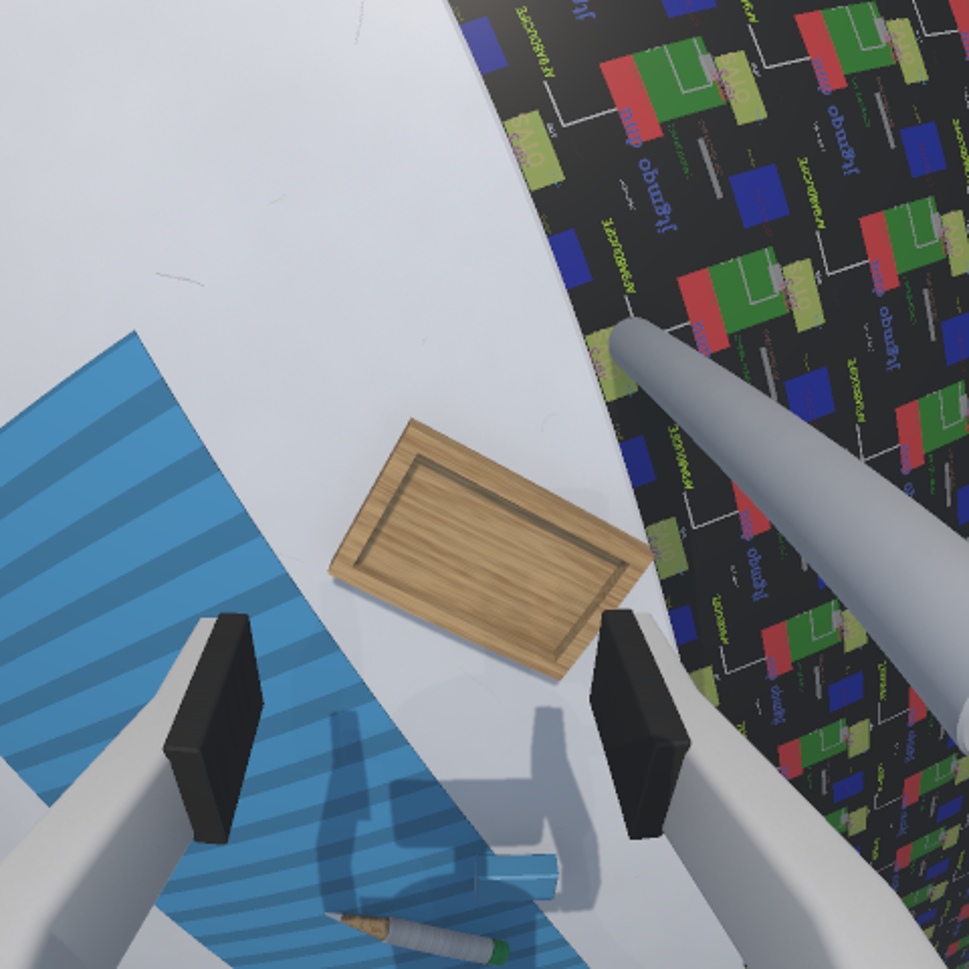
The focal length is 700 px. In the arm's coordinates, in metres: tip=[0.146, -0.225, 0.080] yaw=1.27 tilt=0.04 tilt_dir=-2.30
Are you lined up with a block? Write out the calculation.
Block: pixel (515, 877)
Where the gripper would land: (435, 464)
Error right in the image: about 0.041 m
Error up in the image: about -0.216 m
Image right, in the arm's axes = (cos(yaw), sin(yaw)) = (cos(1.27), sin(1.27)) = (0.296, 0.955)
Image up, in the arm's axes = (-sin(yaw), cos(yaw)) = (-0.955, 0.296)
Move = error right * image right + error up * image up = 0.041 * (0.296, 0.955) + (-0.216) * (-0.955, 0.296) = (0.218, -0.025) m
Goal = tip + move = (0.146, -0.225) + (0.218, -0.025) = (0.364, -0.250) m
Length of the move = sqrt(0.218^2 + (-0.025)^2) = 0.219 m
Lined up (within 0.02 m)? 0.219 >= 0.02, so no
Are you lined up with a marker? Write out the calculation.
Marker: pixel (428, 937)
Where the gripper would land: (435, 464)
Error right in the image: about -0.003 m
Error up in the image: about -0.283 m
Image right, in the arm's axes = (cos(yaw), sin(yaw)) = (cos(1.27), sin(1.27)) = (0.296, 0.955)
Image up, in the arm's axes = (-sin(yaw), cos(yaw)) = (-0.955, 0.296)
Move = error right * image right + error up * image up = -0.003 * (0.296, 0.955) + (-0.283) * (-0.955, 0.296) = (0.269, -0.087) m
Goal = tip + move = (0.146, -0.225) + (0.269, -0.087) = (0.415, -0.312) m
Length of the move = sqrt(0.269^2 + (-0.087)^2) = 0.283 m
Lined up (within 0.02 m)? 0.283 >= 0.02, so no
